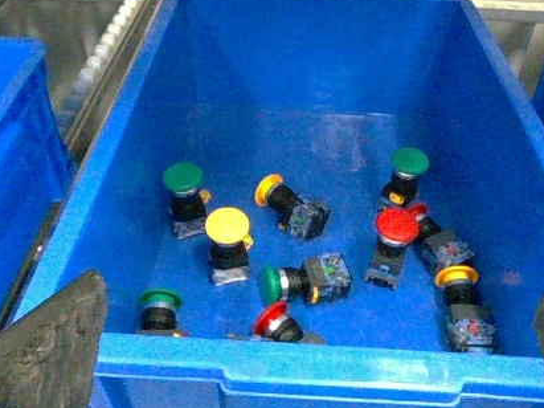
1. Of point (408,158) and point (28,353), which is a longer way from the camera? Answer in a sentence.
Measured from the camera, the farther of point (408,158) and point (28,353) is point (408,158).
2. From where the camera sits, does point (261,264) lie nearer than point (384,119)? Reply YES or NO.
YES
3. What's the distance between point (441,330) and point (408,158)? Answer in a sentence.
The direct distance between point (441,330) and point (408,158) works out to 7.1 inches.
